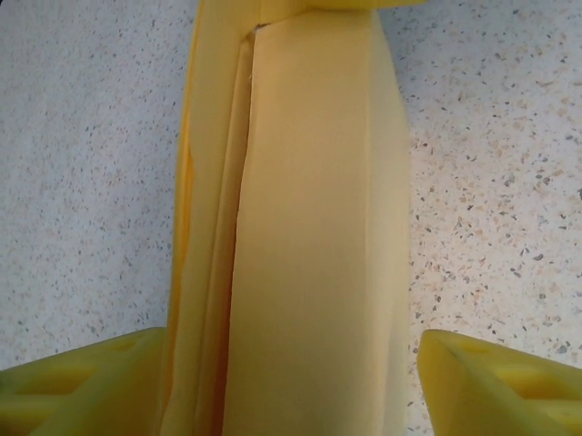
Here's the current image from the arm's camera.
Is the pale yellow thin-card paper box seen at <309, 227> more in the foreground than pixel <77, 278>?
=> yep
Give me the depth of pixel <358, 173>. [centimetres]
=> about 9 centimetres
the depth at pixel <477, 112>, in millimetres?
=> about 182 millimetres
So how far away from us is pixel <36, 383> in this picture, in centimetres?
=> about 7 centimetres
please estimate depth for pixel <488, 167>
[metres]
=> about 0.17 metres
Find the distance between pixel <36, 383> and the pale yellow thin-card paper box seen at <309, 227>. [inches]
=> about 3 inches
